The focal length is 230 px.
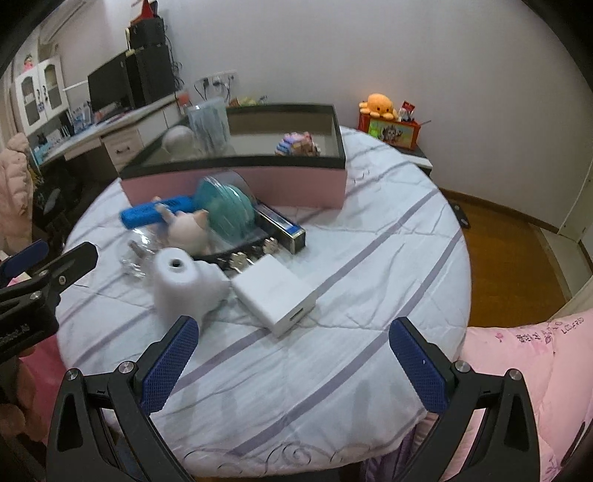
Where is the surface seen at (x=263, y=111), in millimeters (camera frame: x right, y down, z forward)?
(-52, -258, 355)

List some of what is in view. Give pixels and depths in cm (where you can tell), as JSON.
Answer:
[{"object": "white box", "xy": [276, 295], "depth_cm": 14.9}, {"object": "white roll", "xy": [182, 286], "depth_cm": 12.5}, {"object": "blue block", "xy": [156, 215], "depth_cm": 17.3}, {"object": "pink pig toy", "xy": [187, 228], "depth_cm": 17.8}, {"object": "glass jar", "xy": [135, 252]}, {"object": "pink quilt", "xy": [526, 371]}]

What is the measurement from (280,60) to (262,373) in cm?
141.2

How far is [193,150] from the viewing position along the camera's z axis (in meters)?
0.280

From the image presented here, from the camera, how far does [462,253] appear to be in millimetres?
191

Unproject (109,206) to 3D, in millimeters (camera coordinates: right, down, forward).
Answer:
(-277, -73, 259)

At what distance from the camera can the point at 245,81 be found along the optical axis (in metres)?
1.045

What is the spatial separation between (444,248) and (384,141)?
3.597ft

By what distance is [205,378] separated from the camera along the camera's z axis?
126 millimetres

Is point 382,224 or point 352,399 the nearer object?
point 352,399

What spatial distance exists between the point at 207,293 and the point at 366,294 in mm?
114

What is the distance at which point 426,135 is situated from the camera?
1123 millimetres

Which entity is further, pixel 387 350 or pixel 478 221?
pixel 478 221

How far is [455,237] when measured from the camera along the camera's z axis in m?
0.204

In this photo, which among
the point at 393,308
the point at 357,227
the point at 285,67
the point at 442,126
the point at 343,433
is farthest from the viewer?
the point at 442,126

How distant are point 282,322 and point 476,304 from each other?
4.005ft

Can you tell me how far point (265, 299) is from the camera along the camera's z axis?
0.484 feet

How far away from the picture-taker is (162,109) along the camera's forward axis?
0.936 m
